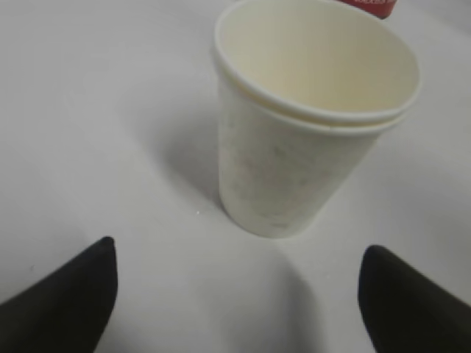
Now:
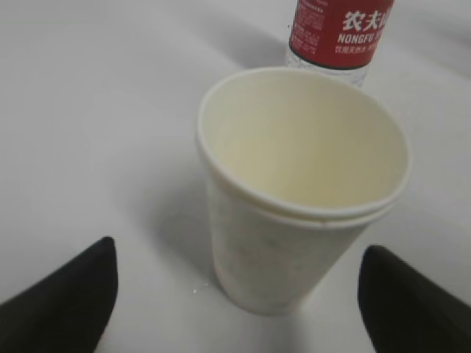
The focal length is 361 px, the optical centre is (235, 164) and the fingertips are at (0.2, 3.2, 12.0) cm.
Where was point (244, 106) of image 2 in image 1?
[259, 24]
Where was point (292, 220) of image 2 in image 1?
[303, 123]
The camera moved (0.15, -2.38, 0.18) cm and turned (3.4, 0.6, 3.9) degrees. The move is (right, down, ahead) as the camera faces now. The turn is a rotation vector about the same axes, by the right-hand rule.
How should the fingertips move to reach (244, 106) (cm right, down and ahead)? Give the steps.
Match in image 1: (259, 24)
Lens distortion: small
With the camera's turn undone = (259, 24) rotated by (-3.4, -0.6, -3.9) degrees = (246, 47)
Shift in y = 47 − 106 = -59 px
Pixels from centre = 47 − 164 = -117 px
Depth = (focal length × move down − pixels from centre × move ahead) ÷ shift = (361 × (-2.38) − (-117) × 0.18) ÷ (-59) = (-859.18 − (-21.06)) ÷ (-59) = -838.12 ÷ (-59) = 14.2 cm
Right of the camera = (x − centre x) × depth ÷ focal length = (244 − 235) × 14.2 ÷ 361 = 0.4 cm
Down from the camera = (y − centre y) × depth ÷ focal length = (106 − 164) × 14.2 ÷ 361 = -2.3 cm
Offset = (right, down, depth) − fingertips = (0.4, -2.3, 14.2) − (0.2, 3.2, 12.0) = (0.2, -5.5, 2.2) cm
If I closed now, would that point be between the fingertips? no
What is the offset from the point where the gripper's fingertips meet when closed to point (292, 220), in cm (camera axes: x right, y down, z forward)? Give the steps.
Match in image 1: (303, 123)
Lens distortion: small
With the camera's turn undone = (303, 123) rotated by (-3.4, -0.6, -3.9) degrees = (297, 140)
Shift in y = 140 − 220 = -80 px
Pixels from centre = 140 − 164 = -24 px
Depth = (focal length × move down − pixels from centre × move ahead) ÷ shift = (361 × (-2.38) − (-24) × 0.18) ÷ (-80) = (-859.18 − (-4.32)) ÷ (-80) = -854.86 ÷ (-80) = 10.7 cm
Right of the camera = (x − centre x) × depth ÷ focal length = (292 − 235) × 10.7 ÷ 361 = 1.7 cm
Down from the camera = (y − centre y) × depth ÷ focal length = (220 − 164) × 10.7 ÷ 361 = 1.7 cm
Offset = (right, down, depth) − fingertips = (1.7, 1.7, 10.7) − (0.2, 3.2, 12.0) = (1.5, -1.5, -1.3) cm
If I closed now, would that point be between the fingertips? no
